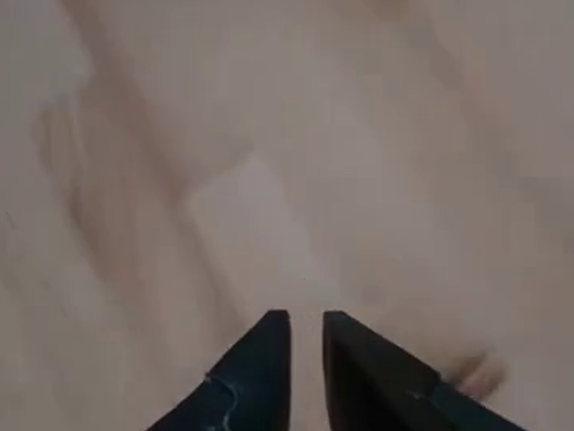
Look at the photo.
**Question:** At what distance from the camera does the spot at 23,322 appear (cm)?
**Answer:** 23.9

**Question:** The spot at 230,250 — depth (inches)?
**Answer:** 9.0

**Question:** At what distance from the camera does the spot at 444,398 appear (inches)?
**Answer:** 2.6

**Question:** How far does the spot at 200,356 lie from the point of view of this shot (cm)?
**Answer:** 22.3

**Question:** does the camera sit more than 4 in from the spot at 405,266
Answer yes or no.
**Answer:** Yes.

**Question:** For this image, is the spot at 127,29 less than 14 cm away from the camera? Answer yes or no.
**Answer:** No.

